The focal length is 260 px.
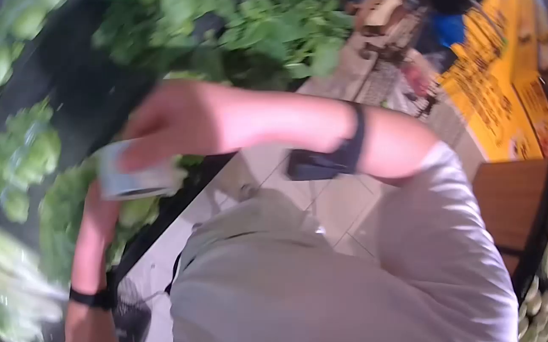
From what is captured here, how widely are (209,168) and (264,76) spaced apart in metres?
0.32

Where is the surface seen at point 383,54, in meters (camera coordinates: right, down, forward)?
(0.594, -0.624, 1.225)

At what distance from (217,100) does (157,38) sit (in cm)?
43.0

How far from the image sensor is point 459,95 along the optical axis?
141.2cm

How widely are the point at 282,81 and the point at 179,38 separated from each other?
1.090 feet

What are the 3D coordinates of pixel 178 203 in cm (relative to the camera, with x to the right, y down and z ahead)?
(-27.3, 9.4, 70.9)

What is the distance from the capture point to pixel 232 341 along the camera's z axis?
0.730ft

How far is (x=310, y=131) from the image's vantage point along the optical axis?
224 mm

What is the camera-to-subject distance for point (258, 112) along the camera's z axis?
0.655 feet

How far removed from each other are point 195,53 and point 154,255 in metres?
1.30

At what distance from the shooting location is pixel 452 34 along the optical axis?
97.1 cm

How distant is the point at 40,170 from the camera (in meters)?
0.45

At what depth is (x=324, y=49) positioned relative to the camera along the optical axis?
743mm

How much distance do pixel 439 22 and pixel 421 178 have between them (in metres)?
1.25

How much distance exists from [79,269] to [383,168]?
0.43m

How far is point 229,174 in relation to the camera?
4.724 feet

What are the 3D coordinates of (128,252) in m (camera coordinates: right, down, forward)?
(-0.434, 0.249, 0.671)

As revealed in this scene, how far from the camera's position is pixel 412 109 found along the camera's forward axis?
4.076 feet
